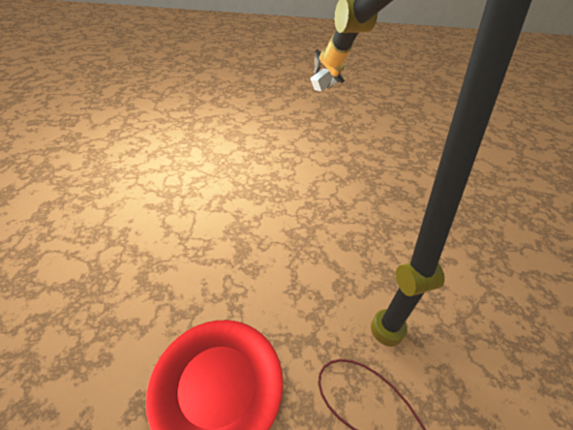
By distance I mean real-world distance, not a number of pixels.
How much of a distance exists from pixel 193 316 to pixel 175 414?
0.599ft

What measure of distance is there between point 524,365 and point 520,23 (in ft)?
2.085

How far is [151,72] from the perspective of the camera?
5.243 feet

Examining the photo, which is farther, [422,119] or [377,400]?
[422,119]

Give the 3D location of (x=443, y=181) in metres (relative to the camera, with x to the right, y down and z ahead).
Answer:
(0.209, -0.045, 0.420)

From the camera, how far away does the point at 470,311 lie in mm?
718

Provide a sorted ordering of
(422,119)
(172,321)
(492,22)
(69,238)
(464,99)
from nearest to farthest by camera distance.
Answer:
(492,22), (464,99), (172,321), (69,238), (422,119)

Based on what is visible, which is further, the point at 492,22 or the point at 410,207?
the point at 410,207

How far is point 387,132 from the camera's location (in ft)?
4.256

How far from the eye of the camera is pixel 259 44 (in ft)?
6.722

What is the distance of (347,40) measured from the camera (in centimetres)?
58.5

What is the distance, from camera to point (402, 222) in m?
0.914

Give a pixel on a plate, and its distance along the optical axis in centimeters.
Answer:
(215,386), 56.7 centimeters

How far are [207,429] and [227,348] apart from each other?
13.5 centimetres

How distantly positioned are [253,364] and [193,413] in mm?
125

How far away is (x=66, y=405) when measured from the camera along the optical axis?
53.4 centimetres

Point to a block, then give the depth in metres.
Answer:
(321,79), 0.738 metres

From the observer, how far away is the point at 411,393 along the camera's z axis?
23.03 inches

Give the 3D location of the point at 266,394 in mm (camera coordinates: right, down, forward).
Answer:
(-35, 316, 557)
